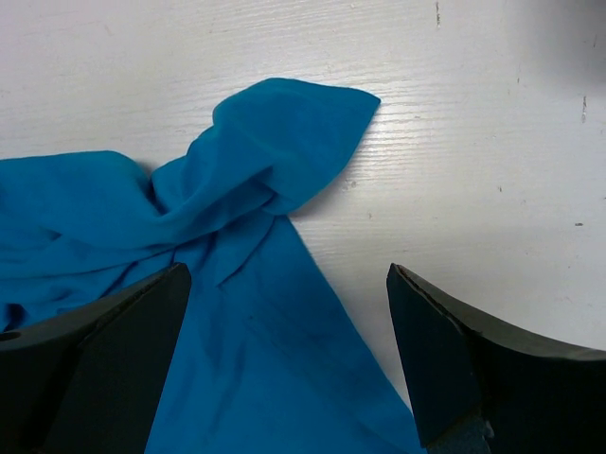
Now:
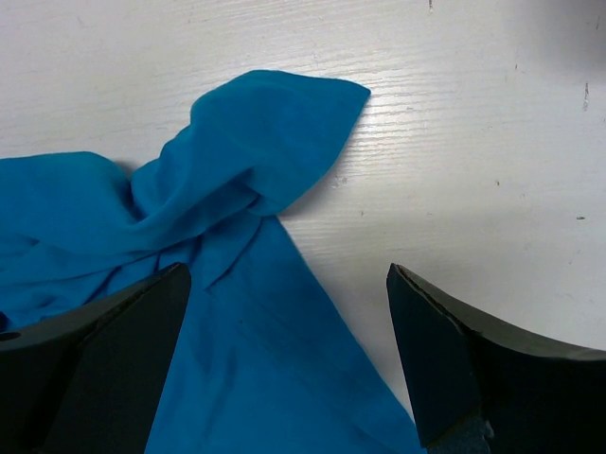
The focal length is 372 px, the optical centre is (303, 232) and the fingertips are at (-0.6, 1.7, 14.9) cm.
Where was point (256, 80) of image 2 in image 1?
[273, 87]
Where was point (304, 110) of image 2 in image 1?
[319, 115]
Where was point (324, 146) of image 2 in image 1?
[336, 150]
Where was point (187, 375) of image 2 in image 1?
[196, 369]
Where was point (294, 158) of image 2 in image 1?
[309, 160]
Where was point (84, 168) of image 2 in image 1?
[109, 166]
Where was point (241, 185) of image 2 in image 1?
[259, 184]
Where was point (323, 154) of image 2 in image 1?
[335, 157]
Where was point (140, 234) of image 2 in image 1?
[166, 226]
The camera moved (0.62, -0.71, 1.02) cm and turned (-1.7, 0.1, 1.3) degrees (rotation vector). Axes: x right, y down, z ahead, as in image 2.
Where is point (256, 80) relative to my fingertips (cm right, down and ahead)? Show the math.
Same point in image 1: (273, 87)
Lens distortion: small
With the camera's turn undone = (273, 87) rotated by (1.7, -0.1, -1.3) degrees = (269, 75)
Disparity in x = 269 − 256 = 13 px
Pixels from centre = 269 − 303 = -34 px
Depth = (focal length × move right − pixels from centre × move ahead) ÷ disparity = (372 × 0.62 − (-34) × 1.02) ÷ 13 = (230.64 − (-34.68)) ÷ 13 = 265.32 ÷ 13 = 20.4 cm
Right of the camera = (x − centre x) × depth ÷ focal length = (256 − 303) × 20.4 ÷ 372 = -2.6 cm
Down from the camera = (y − centre y) × depth ÷ focal length = (80 − 232) × 20.4 ÷ 372 = -8.3 cm
From the fingertips = (right, down, depth) − fingertips = (-2.6, -8.3, 20.4) − (-0.6, 1.7, 14.9) = (-2.0, -10.0, 5.5) cm
If I closed now, would that point be between the fingertips? no
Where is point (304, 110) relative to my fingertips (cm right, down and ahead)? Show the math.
Same point in image 1: (319, 115)
Lens distortion: small
With the camera's turn undone = (319, 115) rotated by (1.7, -0.1, -1.3) degrees = (316, 102)
Disparity in x = 316 − 304 = 12 px
Pixels from centre = 316 − 303 = 13 px
Depth = (focal length × move right − pixels from centre × move ahead) ÷ disparity = (372 × 0.62 − 13 × 1.02) ÷ 12 = (230.64 − 13.26) ÷ 12 = 217.38 ÷ 12 = 18.1 cm
Right of the camera = (x − centre x) × depth ÷ focal length = (304 − 303) × 18.1 ÷ 372 = 0.0 cm
Down from the camera = (y − centre y) × depth ÷ focal length = (110 − 232) × 18.1 ÷ 372 = -5.9 cm
From the fingertips = (right, down, depth) − fingertips = (0.0, -5.9, 18.1) − (-0.6, 1.7, 14.9) = (0.6, -7.6, 3.2) cm
If I closed now, would that point be between the fingertips? no
